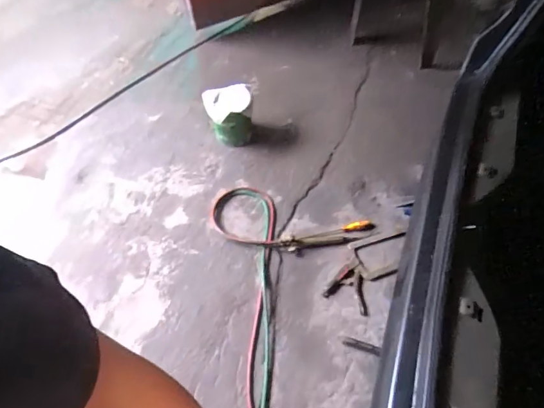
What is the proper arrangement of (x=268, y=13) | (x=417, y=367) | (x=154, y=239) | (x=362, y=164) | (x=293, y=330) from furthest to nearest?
(x=268, y=13), (x=362, y=164), (x=154, y=239), (x=293, y=330), (x=417, y=367)

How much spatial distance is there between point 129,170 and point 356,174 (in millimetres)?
932

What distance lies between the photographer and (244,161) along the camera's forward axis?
165.7 cm

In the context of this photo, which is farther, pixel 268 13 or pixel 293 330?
pixel 268 13

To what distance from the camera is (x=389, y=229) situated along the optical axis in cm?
149.6

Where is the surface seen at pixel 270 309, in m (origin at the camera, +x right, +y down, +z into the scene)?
(-0.006, 0.348, 1.358)

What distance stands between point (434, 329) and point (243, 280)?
82.1 cm

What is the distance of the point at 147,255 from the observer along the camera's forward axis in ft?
4.880

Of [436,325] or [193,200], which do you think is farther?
[193,200]

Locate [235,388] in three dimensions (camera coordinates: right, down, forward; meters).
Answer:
(-0.112, 0.565, 1.264)

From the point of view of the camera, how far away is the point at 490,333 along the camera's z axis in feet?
2.164

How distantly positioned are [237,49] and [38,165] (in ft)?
3.490

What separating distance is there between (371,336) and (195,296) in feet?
1.949

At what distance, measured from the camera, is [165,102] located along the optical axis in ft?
5.795

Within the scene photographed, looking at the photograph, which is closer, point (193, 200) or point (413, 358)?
point (413, 358)

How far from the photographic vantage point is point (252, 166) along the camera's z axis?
5.465ft

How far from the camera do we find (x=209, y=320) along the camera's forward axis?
1359 millimetres

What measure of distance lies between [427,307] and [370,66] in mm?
1647

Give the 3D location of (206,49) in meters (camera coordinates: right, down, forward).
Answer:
(-0.330, -0.782, 2.097)

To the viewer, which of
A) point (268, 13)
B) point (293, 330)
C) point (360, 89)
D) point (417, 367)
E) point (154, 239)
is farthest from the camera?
point (268, 13)

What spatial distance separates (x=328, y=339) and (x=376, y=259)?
330 mm

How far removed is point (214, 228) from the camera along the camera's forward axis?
1509mm

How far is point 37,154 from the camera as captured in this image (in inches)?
68.62
